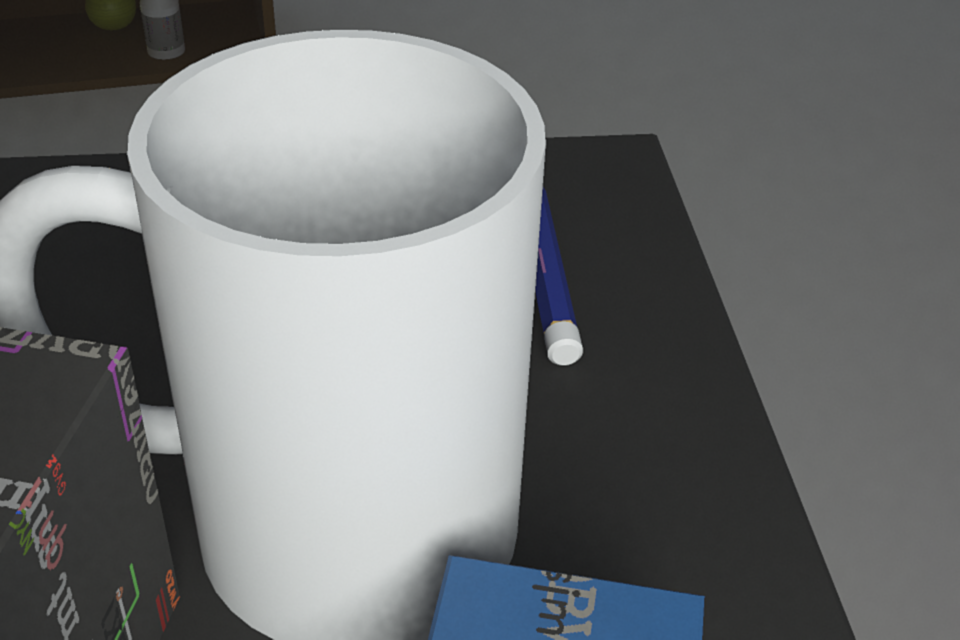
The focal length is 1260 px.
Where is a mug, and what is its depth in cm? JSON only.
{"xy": [328, 349], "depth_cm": 19.8}
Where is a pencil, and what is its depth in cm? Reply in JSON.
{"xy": [554, 295], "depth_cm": 32.5}
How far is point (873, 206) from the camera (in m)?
1.845
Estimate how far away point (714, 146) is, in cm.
195.4
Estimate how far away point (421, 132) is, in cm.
24.6
